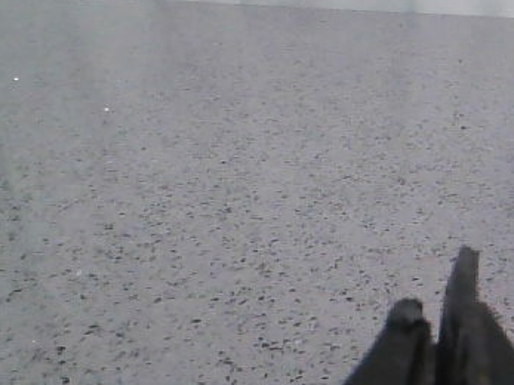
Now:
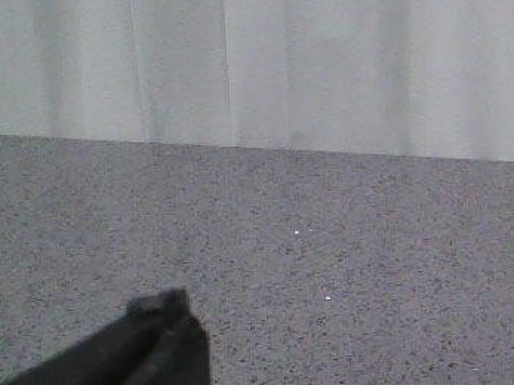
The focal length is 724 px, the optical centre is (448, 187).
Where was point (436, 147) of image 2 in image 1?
[442, 4]
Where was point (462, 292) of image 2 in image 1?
[473, 88]
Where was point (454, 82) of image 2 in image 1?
out of view
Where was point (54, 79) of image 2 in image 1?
out of view
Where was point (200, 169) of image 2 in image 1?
[206, 18]
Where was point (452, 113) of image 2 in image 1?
out of view
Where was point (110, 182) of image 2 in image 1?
[116, 23]
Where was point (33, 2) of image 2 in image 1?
out of view
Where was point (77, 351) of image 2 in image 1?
on the gripper
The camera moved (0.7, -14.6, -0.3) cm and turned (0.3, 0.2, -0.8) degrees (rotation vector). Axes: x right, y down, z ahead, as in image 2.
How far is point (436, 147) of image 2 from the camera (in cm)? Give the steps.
Same point in image 1: (442, 4)
Lens distortion: small
With the camera's turn undone = (442, 4) rotated by (-0.3, -0.2, 0.8) degrees = (442, 8)
Shift in y = 8 - 147 = -139 px
Pixels from centre = 8 - 187 = -179 px
Depth = (focal length * move down - pixels from centre * move ahead) / shift = (724 * (-14.6) - (-179) * (-0.3)) / (-139) = (-10570.4 - 53.7) / (-139) = -10624.1 / (-139) = 76.4 cm
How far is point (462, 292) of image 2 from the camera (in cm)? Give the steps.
Same point in image 1: (473, 88)
Lens distortion: small
With the camera's turn undone = (473, 88) rotated by (-0.3, -0.2, 0.8) degrees = (472, 92)
Shift in y = 92 - 292 = -200 px
Pixels from centre = 92 - 187 = -95 px
Depth = (focal length * move down - pixels from centre * move ahead) / shift = (724 * (-14.6) - (-95) * (-0.3)) / (-200) = (-10570.4 - 28.5) / (-200) = -10598.9 / (-200) = 53.0 cm
